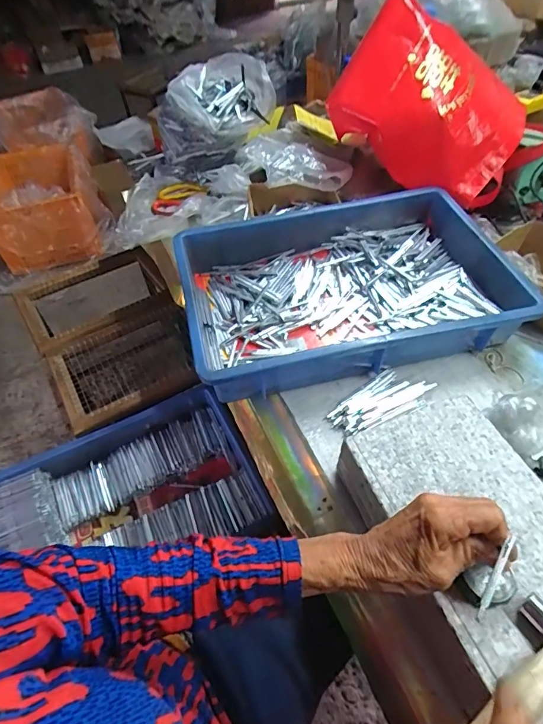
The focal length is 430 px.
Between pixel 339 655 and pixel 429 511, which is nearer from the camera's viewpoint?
pixel 429 511

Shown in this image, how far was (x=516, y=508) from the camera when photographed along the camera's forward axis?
1.207 ft

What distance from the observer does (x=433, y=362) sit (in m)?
0.573

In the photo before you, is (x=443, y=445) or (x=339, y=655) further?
(x=339, y=655)

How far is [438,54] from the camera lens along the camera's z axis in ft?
2.165

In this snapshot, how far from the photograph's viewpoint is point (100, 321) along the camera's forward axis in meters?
1.014

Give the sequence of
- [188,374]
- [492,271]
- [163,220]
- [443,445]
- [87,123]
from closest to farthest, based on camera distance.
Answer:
[443,445] < [492,271] < [163,220] < [188,374] < [87,123]

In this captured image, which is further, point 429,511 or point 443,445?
point 443,445

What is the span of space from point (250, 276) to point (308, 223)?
127 mm

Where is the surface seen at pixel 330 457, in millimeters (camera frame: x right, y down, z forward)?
(66, 108, 483)

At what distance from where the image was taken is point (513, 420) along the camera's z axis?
446mm

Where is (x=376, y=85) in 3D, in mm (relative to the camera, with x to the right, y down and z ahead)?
(166, -438, 679)

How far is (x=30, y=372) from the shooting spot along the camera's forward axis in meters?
1.380

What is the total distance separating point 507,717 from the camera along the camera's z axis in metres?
0.236

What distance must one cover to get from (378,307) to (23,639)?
53.8 cm

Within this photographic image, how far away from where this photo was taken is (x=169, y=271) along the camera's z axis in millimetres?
820

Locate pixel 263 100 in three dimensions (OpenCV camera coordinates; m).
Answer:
(-0.017, -0.523, 0.855)

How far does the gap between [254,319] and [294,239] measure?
0.176 meters

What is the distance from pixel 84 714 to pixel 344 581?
0.571 ft

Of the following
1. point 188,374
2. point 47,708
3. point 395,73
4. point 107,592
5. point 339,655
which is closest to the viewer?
point 47,708

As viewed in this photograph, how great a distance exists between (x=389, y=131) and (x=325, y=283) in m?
0.301

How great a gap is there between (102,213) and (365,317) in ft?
4.785

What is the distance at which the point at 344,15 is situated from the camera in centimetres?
137.1
